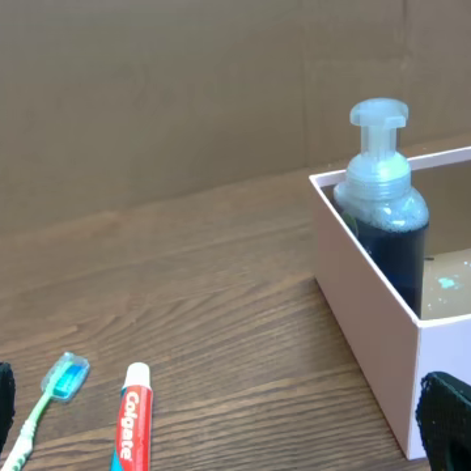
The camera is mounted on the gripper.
<question>To shift a zoomed-in viewing window from the red-and-green toothpaste tube over to the blue bottle near (x=380, y=203), would the window move left or right?
a) left
b) right</question>
<answer>b</answer>
<question>Copying the photo's arrangement of the red-and-green toothpaste tube and the blue bottle near (x=380, y=203) onto a shelf, which side would the blue bottle near (x=380, y=203) occupy, right or left?
a) left
b) right</question>
<answer>b</answer>
<question>Cropping slivers off the image's upper edge, which object is lost sooner, the red-and-green toothpaste tube or the blue bottle near (x=380, y=203)?
a) the red-and-green toothpaste tube
b) the blue bottle</question>
<answer>b</answer>
